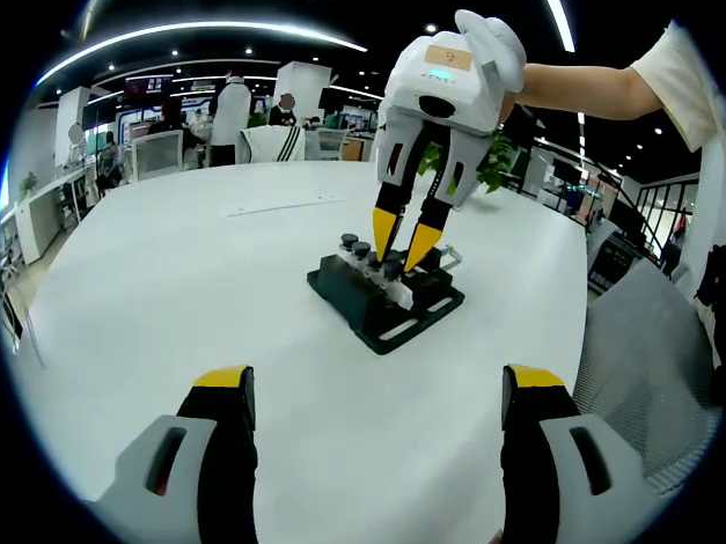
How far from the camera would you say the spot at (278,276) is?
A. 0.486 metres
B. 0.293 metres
B. 0.293 metres
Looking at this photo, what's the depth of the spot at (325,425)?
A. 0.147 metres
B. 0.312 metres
A. 0.147 metres
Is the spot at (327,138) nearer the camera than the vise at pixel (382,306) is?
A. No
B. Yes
A. No
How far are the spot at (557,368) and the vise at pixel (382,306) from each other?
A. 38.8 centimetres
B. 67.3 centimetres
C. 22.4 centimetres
C. 22.4 centimetres
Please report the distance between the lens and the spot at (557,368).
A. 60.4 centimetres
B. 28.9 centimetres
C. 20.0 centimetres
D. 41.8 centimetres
C. 20.0 centimetres
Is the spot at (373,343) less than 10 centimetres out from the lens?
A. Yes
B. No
B. No
